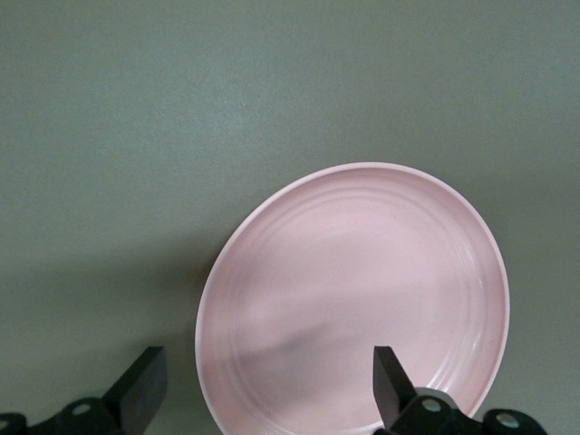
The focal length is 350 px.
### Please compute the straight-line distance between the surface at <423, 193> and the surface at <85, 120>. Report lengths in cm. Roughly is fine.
20 cm

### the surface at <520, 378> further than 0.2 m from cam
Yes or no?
yes

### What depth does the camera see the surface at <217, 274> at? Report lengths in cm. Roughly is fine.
19 cm

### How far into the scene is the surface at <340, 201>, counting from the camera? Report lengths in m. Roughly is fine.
0.21 m

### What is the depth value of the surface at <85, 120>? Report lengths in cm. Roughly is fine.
19 cm

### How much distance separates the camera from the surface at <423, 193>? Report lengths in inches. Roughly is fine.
9 in

